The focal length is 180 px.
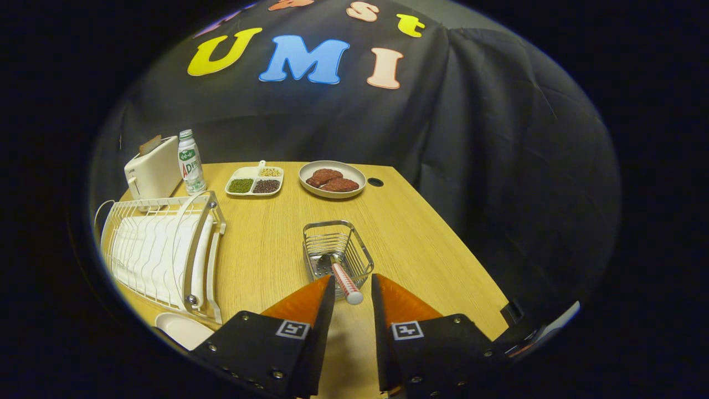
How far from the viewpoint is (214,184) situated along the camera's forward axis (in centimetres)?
39.7

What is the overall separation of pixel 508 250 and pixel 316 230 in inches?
31.97

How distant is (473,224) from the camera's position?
0.751 metres

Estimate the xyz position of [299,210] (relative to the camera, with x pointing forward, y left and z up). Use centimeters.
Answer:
(39.3, 13.4, -0.9)

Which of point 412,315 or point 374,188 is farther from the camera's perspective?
point 374,188

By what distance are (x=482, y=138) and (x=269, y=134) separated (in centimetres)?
94.9

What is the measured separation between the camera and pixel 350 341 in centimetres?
16.9

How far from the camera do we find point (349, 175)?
1.816 ft

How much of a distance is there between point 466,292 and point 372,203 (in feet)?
1.080

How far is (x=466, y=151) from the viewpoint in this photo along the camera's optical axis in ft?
2.355

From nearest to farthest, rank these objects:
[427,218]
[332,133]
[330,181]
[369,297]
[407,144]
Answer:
[369,297] < [427,218] < [330,181] < [332,133] < [407,144]

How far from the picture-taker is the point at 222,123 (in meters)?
0.512

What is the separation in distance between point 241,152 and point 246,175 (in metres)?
0.331

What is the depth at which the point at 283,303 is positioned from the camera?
3.63 inches

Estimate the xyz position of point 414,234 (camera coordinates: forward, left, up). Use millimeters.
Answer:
(376, -121, -68)

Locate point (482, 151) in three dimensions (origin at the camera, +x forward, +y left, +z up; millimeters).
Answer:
(659, -568, 292)

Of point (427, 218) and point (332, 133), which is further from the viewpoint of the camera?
point (332, 133)

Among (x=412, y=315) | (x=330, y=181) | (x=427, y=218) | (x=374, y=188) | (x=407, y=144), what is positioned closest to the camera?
(x=412, y=315)

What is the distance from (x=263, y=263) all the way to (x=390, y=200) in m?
0.362

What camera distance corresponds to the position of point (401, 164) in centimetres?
92.0

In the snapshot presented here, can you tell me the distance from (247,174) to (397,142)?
0.700 metres

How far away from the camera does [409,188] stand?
0.577 metres

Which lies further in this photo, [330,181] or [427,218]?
[330,181]
